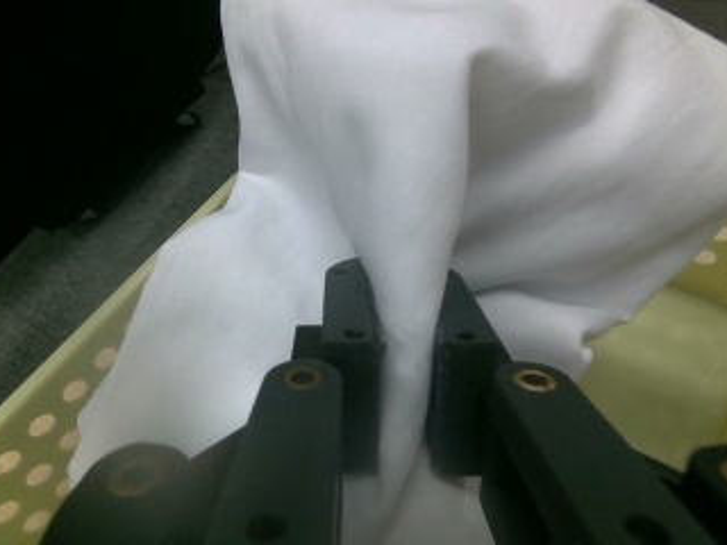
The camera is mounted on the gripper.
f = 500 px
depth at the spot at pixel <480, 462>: 3.2 in
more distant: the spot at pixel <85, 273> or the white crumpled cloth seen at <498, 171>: the spot at pixel <85, 273>
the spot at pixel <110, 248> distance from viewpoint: 49.9 in
